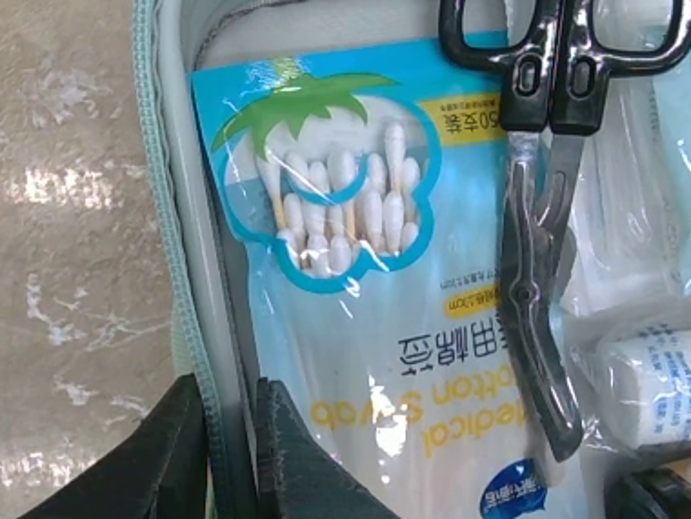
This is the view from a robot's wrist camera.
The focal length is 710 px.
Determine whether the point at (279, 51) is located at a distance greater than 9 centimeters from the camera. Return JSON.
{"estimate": true}
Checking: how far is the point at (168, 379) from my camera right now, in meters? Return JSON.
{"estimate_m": 0.203}
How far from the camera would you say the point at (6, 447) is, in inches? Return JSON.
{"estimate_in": 7.7}
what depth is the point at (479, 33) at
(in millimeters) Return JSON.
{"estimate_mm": 197}
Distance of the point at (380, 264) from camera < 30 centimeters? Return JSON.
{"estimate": true}
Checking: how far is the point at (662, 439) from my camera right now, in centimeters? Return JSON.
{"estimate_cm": 20.3}
